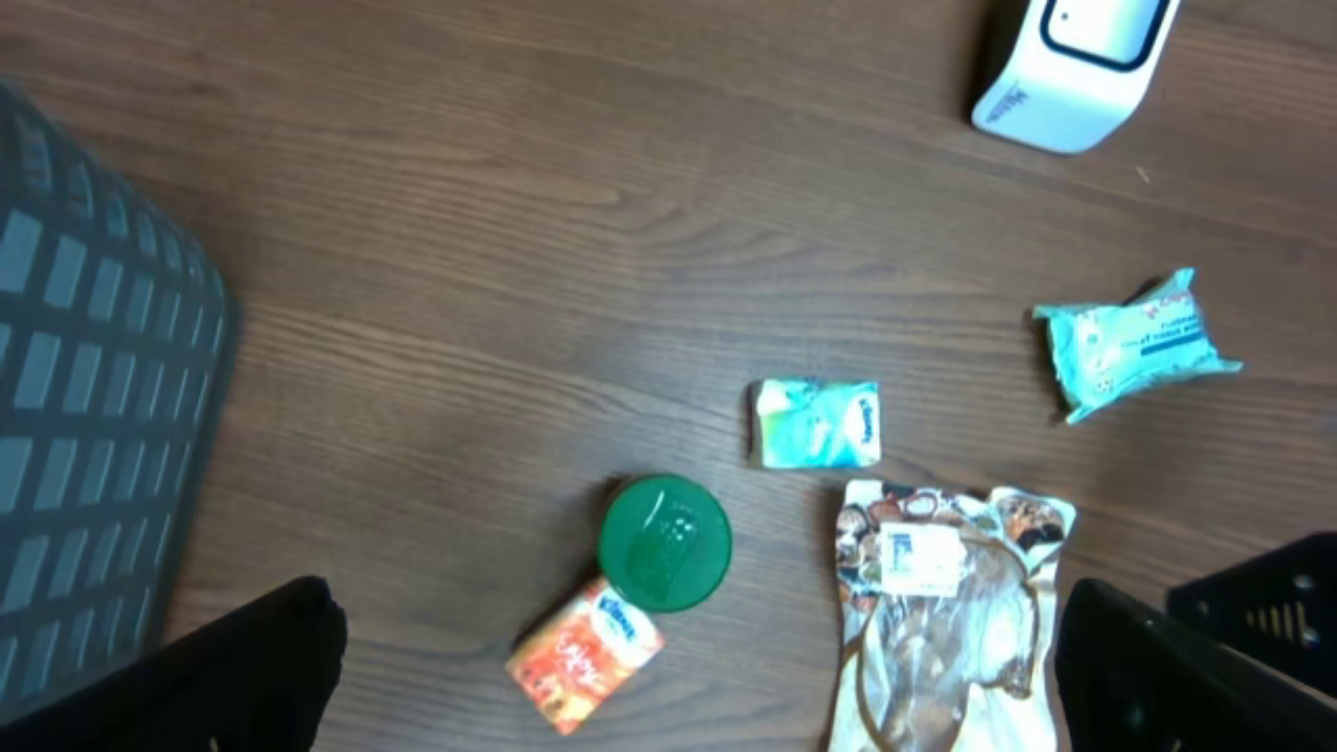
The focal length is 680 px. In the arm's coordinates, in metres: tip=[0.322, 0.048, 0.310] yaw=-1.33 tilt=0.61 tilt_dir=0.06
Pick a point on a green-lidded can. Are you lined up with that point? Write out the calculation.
Green-lidded can: pixel (665, 539)
Going straight down, the gripper lands at: (606, 519)
Gap right in the image ≈ 0.027 m
Gap up in the image ≈ -0.010 m
Image right, in the arm's axes = (cos(yaw), sin(yaw)) = (cos(-1.33), sin(-1.33)) = (0.238, -0.971)
Image up, in the arm's axes = (-sin(yaw), cos(yaw)) = (0.971, 0.238)
Move = gap right · image right + gap up · image up = 0.027 · (0.238, -0.971) + (-0.010) · (0.971, 0.238) = (-0.003, -0.029) m
Goal = tip + move = (0.322, 0.048) + (-0.003, -0.029) = (0.319, 0.019) m
Distance to move = √((-0.003)² + (-0.029)²) = 0.029 m
Lined up (within 0.02 m)? 0.029 ≥ 0.02, so no
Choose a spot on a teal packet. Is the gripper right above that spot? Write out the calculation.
Teal packet: pixel (1124, 347)
Going straight down, the gripper lands at: (606, 519)
Gap right in the image ≈ 0.324 m
Gap up in the image ≈ 0.102 m
Image right, in the arm's axes = (cos(yaw), sin(yaw)) = (cos(-1.33), sin(-1.33)) = (0.238, -0.971)
Image up, in the arm's axes = (-sin(yaw), cos(yaw)) = (0.971, 0.238)
Move = gap right · image right + gap up · image up = 0.324 · (0.238, -0.971) + 0.102 · (0.971, 0.238) = (0.176, -0.290) m
Goal = tip + move = (0.322, 0.048) + (0.176, -0.290) = (0.498, -0.242) m
Distance to move = √(0.176² + (-0.290)²) = 0.339 m
Lined up (within 0.02 m)? 0.339 ≥ 0.02, so no
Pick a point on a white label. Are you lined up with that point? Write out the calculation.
White label: pixel (922, 546)
Going straight down, the gripper lands at: (606, 519)
Gap right in the image ≈ 0.186 m
Gap up in the image ≈ -0.020 m
Image right, in the arm's axes = (cos(yaw), sin(yaw)) = (cos(-1.33), sin(-1.33)) = (0.238, -0.971)
Image up, in the arm's axes = (-sin(yaw), cos(yaw)) = (0.971, 0.238)
Move = gap right · image right + gap up · image up = 0.186 · (0.238, -0.971) + (-0.020) · (0.971, 0.238) = (0.025, -0.185) m
Goal = tip + move = (0.322, 0.048) + (0.025, -0.185) = (0.347, -0.137) m
Distance to move = √(0.025² + (-0.185)²) = 0.187 m
Lined up (within 0.02 m)? 0.187 ≥ 0.02, so no
